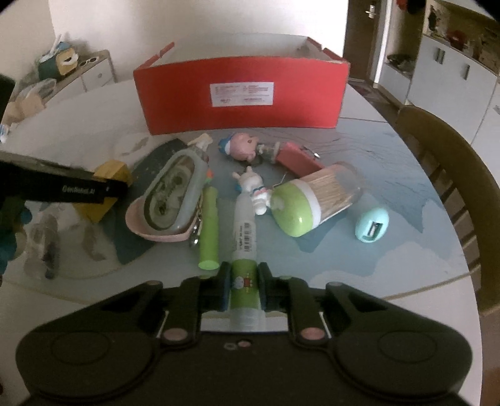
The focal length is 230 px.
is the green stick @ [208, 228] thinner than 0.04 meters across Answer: Yes.
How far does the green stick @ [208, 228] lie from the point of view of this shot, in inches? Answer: 7.7
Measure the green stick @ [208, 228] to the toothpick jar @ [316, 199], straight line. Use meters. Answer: 0.092
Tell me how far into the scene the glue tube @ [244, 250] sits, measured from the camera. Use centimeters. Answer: 14.4
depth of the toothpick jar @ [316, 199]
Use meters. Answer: 0.178
